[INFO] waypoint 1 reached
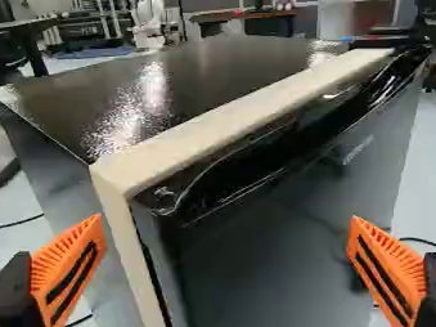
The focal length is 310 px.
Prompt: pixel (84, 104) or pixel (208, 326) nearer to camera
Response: Pixel (208, 326)

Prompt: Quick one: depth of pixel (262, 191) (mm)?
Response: About 209 mm

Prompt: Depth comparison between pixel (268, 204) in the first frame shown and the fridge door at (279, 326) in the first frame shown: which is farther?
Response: The fridge door at (279, 326) in the first frame shown

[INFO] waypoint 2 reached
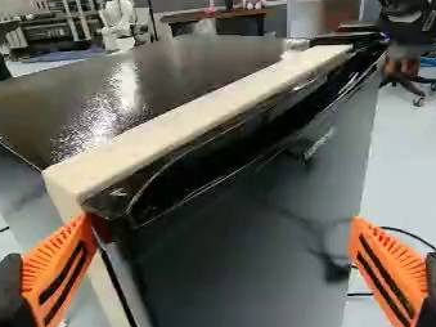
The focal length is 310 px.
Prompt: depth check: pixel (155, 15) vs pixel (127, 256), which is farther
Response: Pixel (155, 15)

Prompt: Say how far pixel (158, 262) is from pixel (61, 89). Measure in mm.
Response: About 271 mm

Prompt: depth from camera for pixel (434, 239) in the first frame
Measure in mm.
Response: About 1147 mm

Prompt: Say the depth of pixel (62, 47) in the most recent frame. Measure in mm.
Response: About 5486 mm

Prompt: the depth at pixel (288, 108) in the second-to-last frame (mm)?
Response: About 260 mm

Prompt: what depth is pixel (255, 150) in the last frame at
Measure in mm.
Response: About 240 mm

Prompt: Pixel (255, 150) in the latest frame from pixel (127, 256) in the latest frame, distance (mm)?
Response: About 122 mm

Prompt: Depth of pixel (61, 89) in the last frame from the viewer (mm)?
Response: About 361 mm

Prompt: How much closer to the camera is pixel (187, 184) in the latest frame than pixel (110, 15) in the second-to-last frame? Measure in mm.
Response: 5296 mm

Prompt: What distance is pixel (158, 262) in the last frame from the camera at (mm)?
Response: About 186 mm

